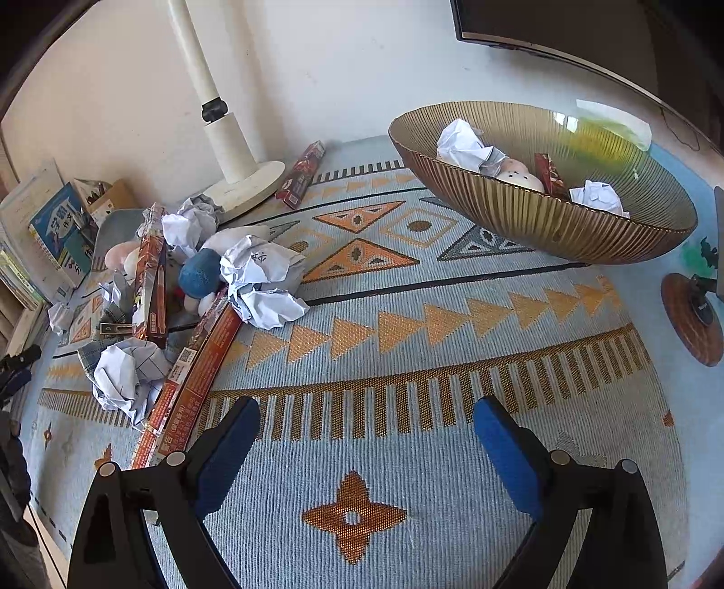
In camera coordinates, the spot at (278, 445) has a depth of 124mm.
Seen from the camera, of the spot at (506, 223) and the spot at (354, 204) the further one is the spot at (354, 204).
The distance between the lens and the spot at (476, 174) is 107mm.
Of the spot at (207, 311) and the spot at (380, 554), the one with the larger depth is the spot at (207, 311).
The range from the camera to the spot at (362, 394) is 134mm.
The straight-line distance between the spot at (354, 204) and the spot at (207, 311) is 161mm.
